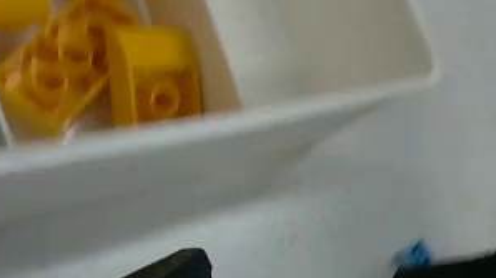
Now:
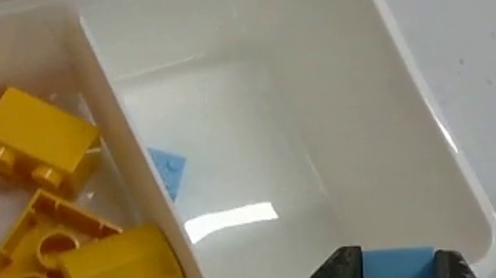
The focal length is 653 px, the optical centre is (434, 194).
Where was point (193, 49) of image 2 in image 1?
out of view
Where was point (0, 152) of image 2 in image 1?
out of view
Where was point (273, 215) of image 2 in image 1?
[257, 70]
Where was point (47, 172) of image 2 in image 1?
out of view
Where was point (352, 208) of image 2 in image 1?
[320, 75]
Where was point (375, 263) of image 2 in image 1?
moved
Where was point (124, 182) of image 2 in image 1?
[146, 11]
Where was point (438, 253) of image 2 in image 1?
on the gripper
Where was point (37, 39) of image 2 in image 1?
out of view
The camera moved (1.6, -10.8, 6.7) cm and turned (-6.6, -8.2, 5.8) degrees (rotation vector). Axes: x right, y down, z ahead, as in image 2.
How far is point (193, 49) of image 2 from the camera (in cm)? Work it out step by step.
Same point in image 1: out of view, so can't triangulate
Estimated depth ≈ 26.6 cm
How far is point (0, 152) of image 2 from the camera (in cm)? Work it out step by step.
Same point in image 1: out of view, so can't triangulate
Estimated depth ≈ 21.3 cm
